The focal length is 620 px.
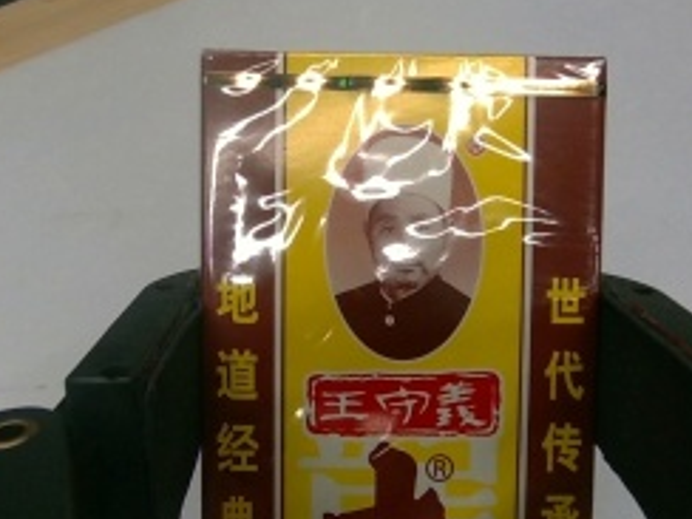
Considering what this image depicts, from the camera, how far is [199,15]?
0.313 meters

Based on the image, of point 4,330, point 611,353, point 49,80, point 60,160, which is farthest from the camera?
point 49,80

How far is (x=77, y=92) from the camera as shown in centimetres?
28.3

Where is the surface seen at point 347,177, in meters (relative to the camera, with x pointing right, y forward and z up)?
(0.000, 0.085, 0.011)

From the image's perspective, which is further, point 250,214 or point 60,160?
point 60,160

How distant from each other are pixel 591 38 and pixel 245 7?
169 mm

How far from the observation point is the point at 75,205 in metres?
0.244

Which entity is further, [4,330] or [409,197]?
[4,330]

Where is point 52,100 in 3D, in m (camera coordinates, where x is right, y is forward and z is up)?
(-0.135, 0.280, 0.073)

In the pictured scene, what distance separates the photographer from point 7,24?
34.2cm

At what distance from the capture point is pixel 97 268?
227 millimetres

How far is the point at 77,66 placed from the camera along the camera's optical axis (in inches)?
11.53

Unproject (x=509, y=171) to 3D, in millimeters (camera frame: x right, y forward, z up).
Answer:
(22, 85, 12)

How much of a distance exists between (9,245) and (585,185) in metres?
0.221

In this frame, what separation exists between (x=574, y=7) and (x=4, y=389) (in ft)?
0.981

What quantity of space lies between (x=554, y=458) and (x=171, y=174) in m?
0.204

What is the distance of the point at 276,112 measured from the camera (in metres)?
0.084

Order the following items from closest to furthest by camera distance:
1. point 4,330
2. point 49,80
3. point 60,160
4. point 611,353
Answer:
1. point 611,353
2. point 4,330
3. point 60,160
4. point 49,80

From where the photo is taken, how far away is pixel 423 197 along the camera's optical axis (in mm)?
85

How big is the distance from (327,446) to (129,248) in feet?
0.555

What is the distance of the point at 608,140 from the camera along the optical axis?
254 mm

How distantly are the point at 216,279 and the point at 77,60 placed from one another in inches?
10.17

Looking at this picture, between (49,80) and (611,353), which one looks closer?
(611,353)
